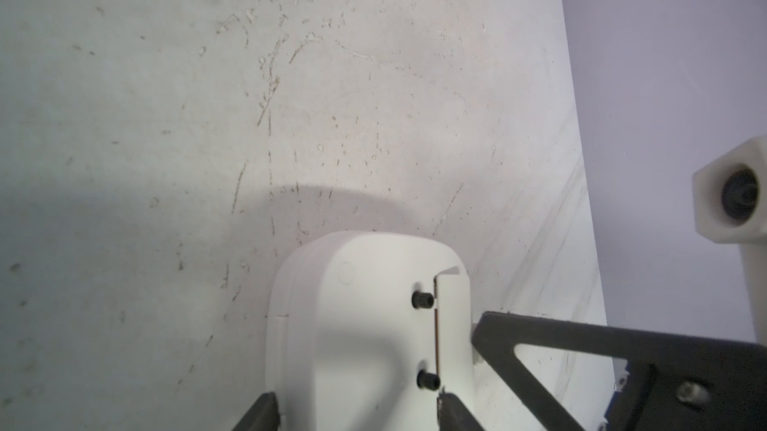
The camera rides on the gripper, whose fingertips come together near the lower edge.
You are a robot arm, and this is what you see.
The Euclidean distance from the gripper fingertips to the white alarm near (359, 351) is 2cm.
